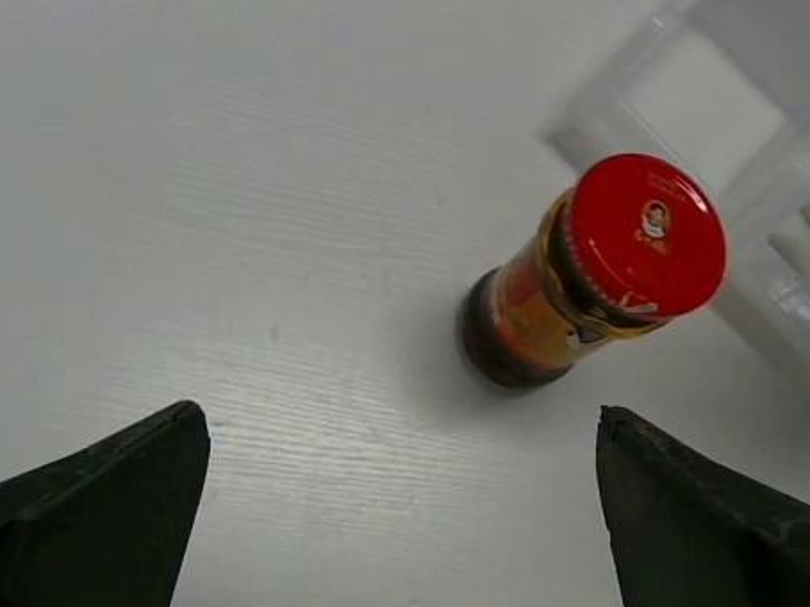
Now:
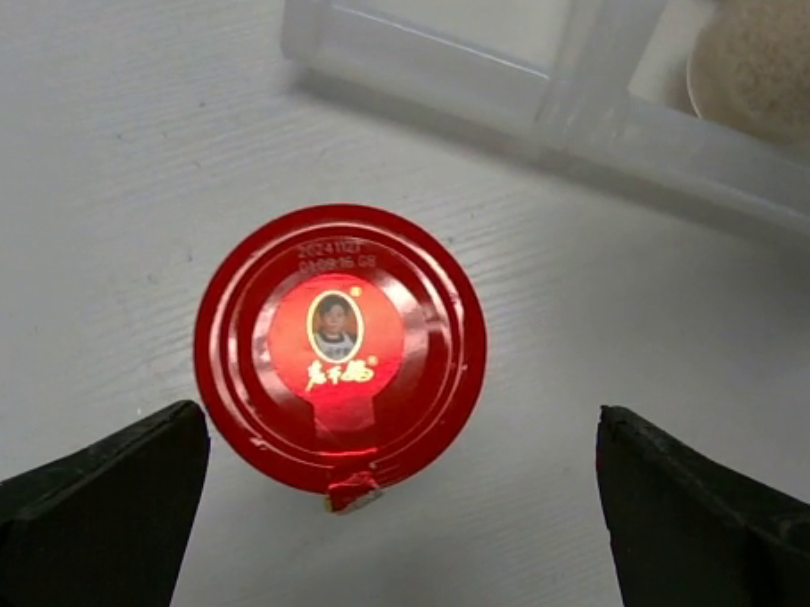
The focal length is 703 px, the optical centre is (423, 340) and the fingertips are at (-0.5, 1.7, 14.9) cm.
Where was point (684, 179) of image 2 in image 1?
[773, 308]
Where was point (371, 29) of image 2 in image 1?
[627, 121]
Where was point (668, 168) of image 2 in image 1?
[768, 298]
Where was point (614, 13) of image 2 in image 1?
[781, 186]
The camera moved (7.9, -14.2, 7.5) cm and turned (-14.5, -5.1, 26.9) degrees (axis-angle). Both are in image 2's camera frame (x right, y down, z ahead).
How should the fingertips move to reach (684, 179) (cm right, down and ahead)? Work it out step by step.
Match in image 1: (773, 308)
Lens distortion: small
With the camera's turn undone = (773, 308) rotated by (14.5, 5.1, -26.9) degrees = (780, -72)
Parallax in y = -72 − 179 = -251 px
Pixels from centre = -72 − 340 = -412 px
Depth = (focal length × move down − pixels from centre × move ahead) / parallax = (703 × (-14.2) − (-412) × 7.5) / (-251) = (-9982.6 − (-3090)) / (-251) = -6892.6 / (-251) = 27.5 cm
Right of the camera = (x − centre x) × depth / focal length = (684 − 423) × 27.5 / 703 = 10.2 cm
Down from the camera = (y − centre y) × depth / focal length = (179 − 340) × 27.5 / 703 = -6.3 cm
Offset = (right, down, depth) − fingertips = (10.2, -6.3, 27.5) − (-0.5, 1.7, 14.9) = (10.7, -8.0, 12.6) cm
Between the fingers? no
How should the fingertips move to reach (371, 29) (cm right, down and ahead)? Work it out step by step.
Match in image 1: (627, 121)
Lens distortion: small
With the camera's turn undone = (627, 121) rotated by (14.5, 5.1, -26.9) degrees = (540, -200)
Parallax in y = -200 − 29 = -229 px
Pixels from centre = -200 − 340 = -540 px
Depth = (focal length × move down − pixels from centre × move ahead) / parallax = (703 × (-14.2) − (-540) × 7.5) / (-229) = (-9982.6 − (-4050)) / (-229) = -5932.6 / (-229) = 25.9 cm
Right of the camera = (x − centre x) × depth / focal length = (371 − 423) × 25.9 / 703 = -1.9 cm
Down from the camera = (y − centre y) × depth / focal length = (29 − 340) × 25.9 / 703 = -11.5 cm
Offset = (right, down, depth) − fingertips = (-1.9, -11.5, 25.9) − (-0.5, 1.7, 14.9) = (-1.4, -13.2, 11.0) cm
Between the fingers? no
